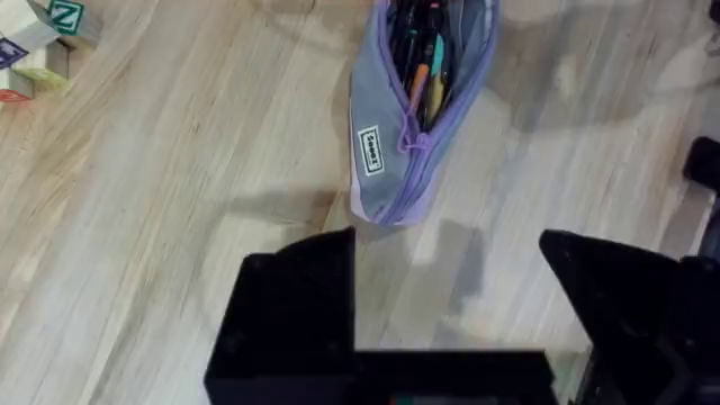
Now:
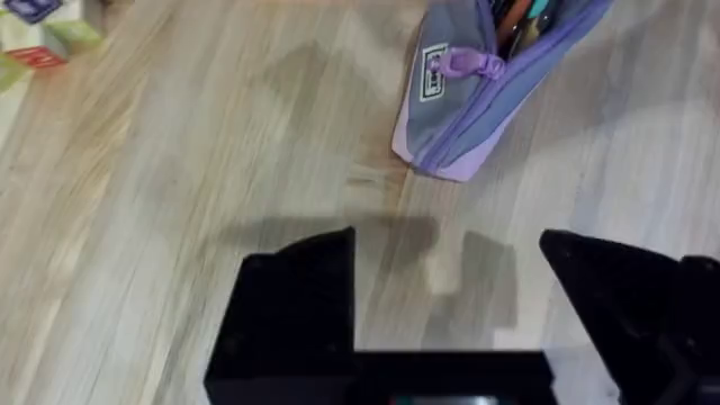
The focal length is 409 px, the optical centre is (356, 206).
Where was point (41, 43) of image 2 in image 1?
[8, 85]
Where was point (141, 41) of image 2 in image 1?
[101, 83]
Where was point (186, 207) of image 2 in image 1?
[132, 234]
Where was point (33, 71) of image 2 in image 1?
[2, 105]
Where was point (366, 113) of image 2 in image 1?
[294, 164]
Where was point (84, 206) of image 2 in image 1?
[43, 226]
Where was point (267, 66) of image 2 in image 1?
[211, 116]
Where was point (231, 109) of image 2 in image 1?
[177, 152]
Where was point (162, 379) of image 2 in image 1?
[103, 377]
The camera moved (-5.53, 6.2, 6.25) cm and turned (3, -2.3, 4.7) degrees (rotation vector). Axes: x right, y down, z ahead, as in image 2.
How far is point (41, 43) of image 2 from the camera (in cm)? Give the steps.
In image 1: (8, 85)
Lens distortion: small
With the camera's turn undone = (8, 85) rotated by (-3, 2.3, -4.7) degrees = (32, 138)
Parallax in y = 138 - 43 = 95 px
Pixels from centre = 138 - 206 = -68 px
Depth = (focal length * move down - pixels from centre * move ahead) / parallax = (409 * 6.2 - (-68) * 6.25) / 95 = (2535.8 - (-425)) / 95 = 2960.8 / 95 = 31.2 cm
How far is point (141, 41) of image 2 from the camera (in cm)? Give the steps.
In image 1: (101, 83)
Lens distortion: small
With the camera's turn undone = (101, 83) rotated by (-3, 2.3, -4.7) degrees = (118, 128)
Parallax in y = 128 - 41 = 87 px
Pixels from centre = 128 - 206 = -78 px
Depth = (focal length * move down - pixels from centre * move ahead) / parallax = (409 * 6.2 - (-78) * 6.25) / 87 = (2535.8 - (-487.5)) / 87 = 3023.3 / 87 = 34.8 cm
